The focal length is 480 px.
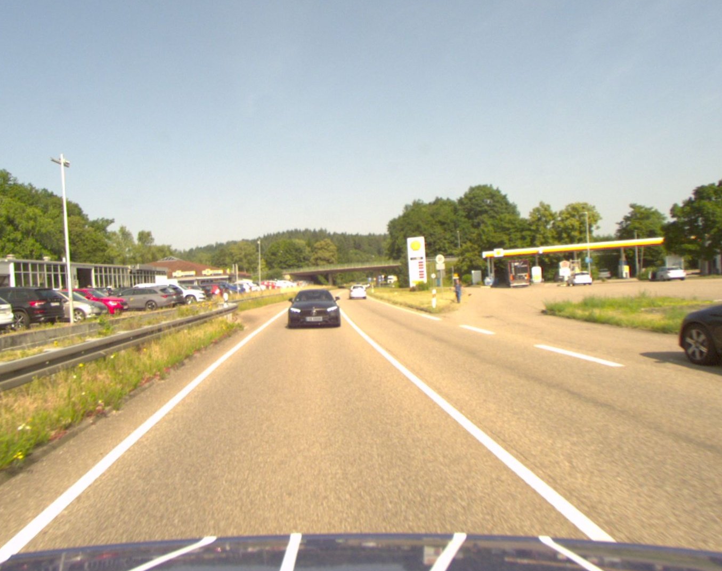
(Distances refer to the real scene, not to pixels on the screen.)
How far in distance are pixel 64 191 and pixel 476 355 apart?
14.9m

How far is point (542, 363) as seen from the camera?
408 inches

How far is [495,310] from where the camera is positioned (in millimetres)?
26816

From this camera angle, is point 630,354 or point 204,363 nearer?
point 204,363

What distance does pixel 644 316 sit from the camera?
18.2 metres

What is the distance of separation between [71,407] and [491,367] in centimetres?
752

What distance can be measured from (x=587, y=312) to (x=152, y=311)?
20.7 m

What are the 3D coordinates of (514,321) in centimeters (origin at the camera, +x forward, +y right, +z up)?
(2091, 607, -147)

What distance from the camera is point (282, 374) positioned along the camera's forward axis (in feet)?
29.7

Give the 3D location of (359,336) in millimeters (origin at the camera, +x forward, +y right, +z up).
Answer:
(15580, -162, -1624)

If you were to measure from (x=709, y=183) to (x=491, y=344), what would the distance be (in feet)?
168

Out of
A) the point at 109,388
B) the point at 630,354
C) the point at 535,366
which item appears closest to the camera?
the point at 109,388

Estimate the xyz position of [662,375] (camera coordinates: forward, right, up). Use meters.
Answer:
(9.19, 5.11, -1.56)

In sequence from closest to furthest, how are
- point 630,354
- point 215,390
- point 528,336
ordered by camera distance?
point 215,390
point 630,354
point 528,336

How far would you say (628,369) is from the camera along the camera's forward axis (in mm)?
9891

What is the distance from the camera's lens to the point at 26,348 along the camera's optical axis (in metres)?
13.2

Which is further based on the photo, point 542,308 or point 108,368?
point 542,308

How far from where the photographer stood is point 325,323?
2052cm

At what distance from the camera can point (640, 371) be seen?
9585 mm

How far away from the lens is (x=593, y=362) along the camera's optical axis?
1056 cm

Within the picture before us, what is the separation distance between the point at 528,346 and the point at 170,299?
21.5m

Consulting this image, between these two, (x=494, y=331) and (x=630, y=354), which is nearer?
(x=630, y=354)

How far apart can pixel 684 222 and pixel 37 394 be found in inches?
2387
